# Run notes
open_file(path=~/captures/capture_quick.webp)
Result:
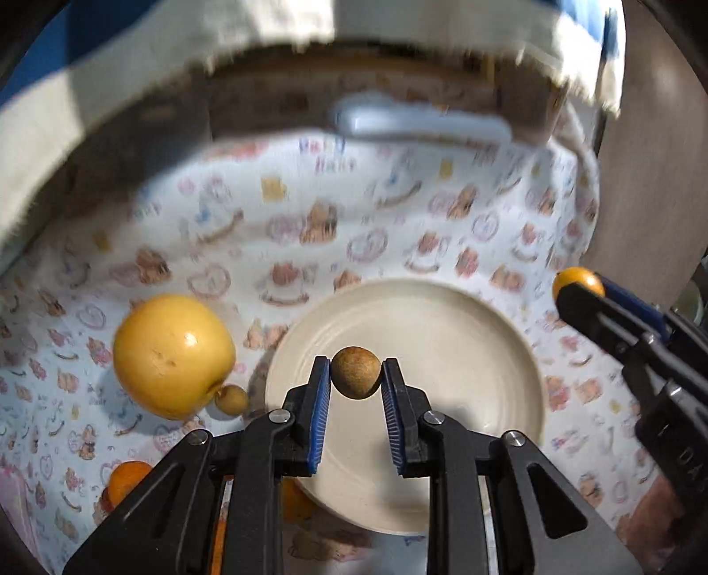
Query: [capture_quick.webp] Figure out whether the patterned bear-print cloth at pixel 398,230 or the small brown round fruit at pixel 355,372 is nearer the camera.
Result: small brown round fruit
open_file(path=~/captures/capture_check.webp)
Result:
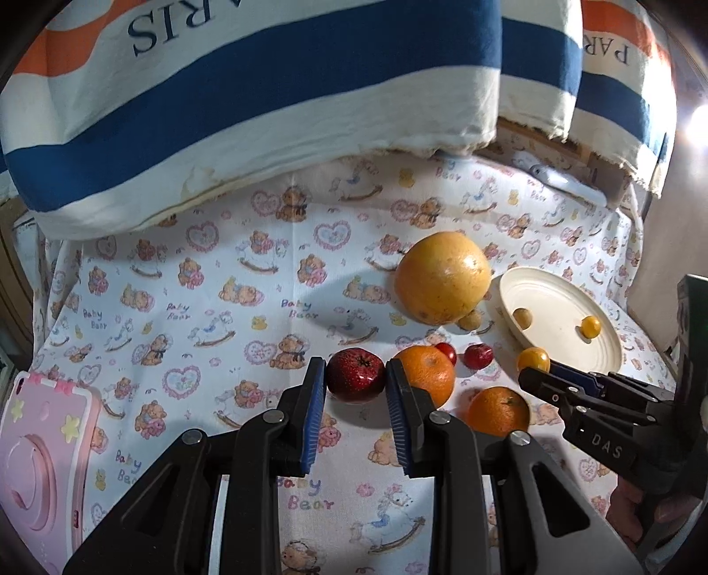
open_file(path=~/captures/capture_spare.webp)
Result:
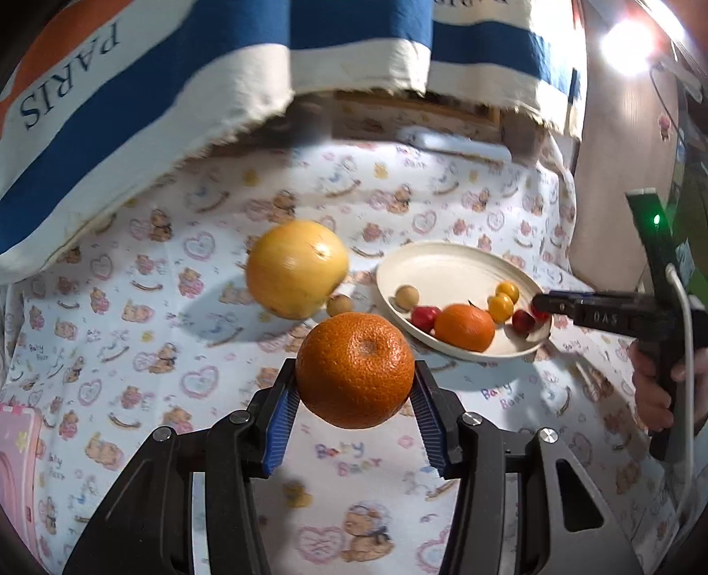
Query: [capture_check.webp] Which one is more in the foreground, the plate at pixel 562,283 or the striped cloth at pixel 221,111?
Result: striped cloth
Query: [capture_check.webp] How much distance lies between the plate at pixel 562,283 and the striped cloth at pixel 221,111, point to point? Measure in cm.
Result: 43.9
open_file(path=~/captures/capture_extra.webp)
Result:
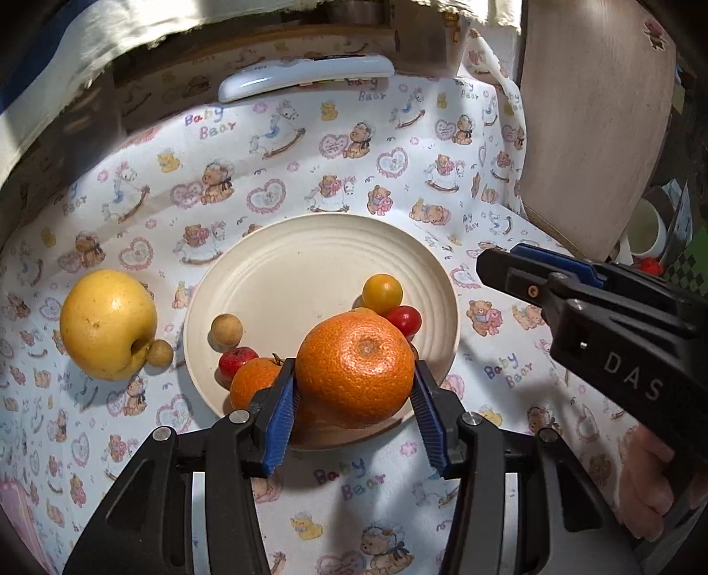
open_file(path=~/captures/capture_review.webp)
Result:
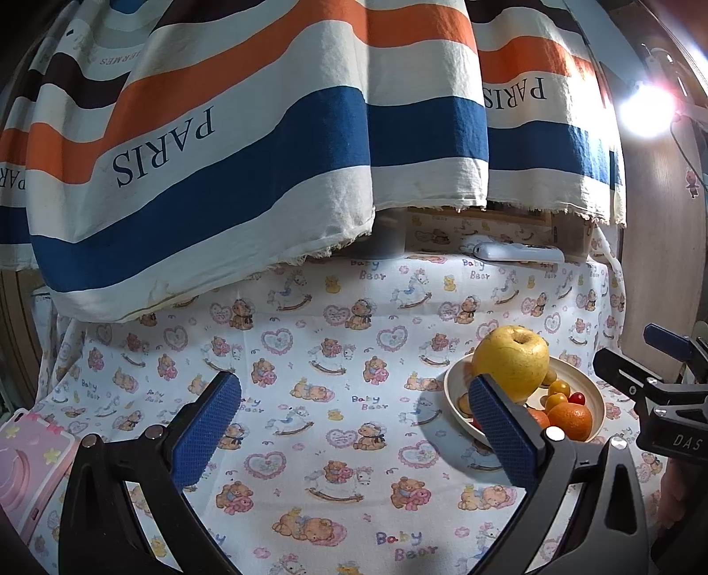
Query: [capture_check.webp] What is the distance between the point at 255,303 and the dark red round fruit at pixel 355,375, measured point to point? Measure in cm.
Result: 18.3
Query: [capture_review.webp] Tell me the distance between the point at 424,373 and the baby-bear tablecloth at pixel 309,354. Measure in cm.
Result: 14.1
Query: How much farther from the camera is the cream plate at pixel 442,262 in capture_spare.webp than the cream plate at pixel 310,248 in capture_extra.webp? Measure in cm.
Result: 9.3
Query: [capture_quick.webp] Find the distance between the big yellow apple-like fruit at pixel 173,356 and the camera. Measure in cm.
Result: 12.5
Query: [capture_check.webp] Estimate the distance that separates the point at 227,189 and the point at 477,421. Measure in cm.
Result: 23.0
